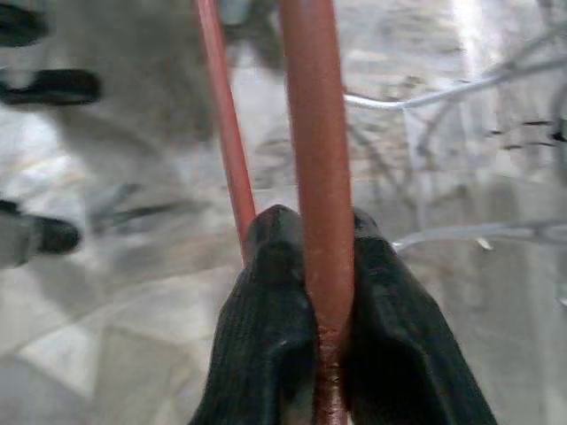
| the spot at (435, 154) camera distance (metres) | 1.101 |
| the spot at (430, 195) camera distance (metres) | 1.079 |
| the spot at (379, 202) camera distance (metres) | 1.007 |
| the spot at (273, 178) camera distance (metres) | 0.893 |
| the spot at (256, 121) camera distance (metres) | 0.892 |
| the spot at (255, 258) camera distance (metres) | 0.068 |
